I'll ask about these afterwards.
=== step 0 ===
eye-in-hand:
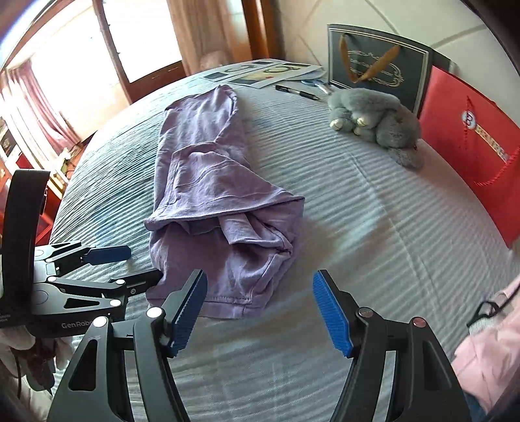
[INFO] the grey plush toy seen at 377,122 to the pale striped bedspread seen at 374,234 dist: 17.1 centimeters
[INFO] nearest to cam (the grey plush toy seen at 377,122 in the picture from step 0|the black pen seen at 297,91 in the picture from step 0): The grey plush toy
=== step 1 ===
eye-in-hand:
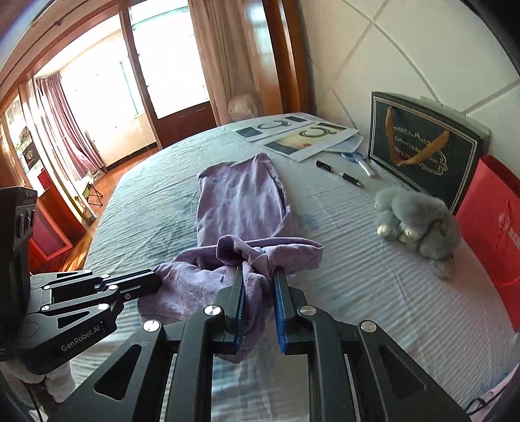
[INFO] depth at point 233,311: 7.8 centimeters
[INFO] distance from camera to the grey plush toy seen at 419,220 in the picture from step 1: 21.3 centimeters
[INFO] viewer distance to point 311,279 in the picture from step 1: 25.5 centimeters
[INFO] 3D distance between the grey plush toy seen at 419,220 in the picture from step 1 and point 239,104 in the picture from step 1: 167.0 centimeters
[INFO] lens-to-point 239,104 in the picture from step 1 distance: 149.8 centimeters
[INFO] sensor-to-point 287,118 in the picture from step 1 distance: 80.6 centimeters
